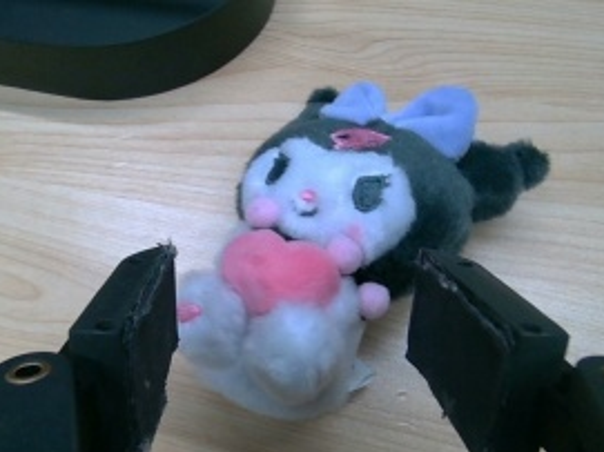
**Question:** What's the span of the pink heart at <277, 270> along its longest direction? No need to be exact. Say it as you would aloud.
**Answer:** three centimetres

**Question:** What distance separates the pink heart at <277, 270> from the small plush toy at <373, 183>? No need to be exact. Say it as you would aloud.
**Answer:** four centimetres

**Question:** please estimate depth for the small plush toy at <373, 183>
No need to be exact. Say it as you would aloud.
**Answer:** fourteen centimetres

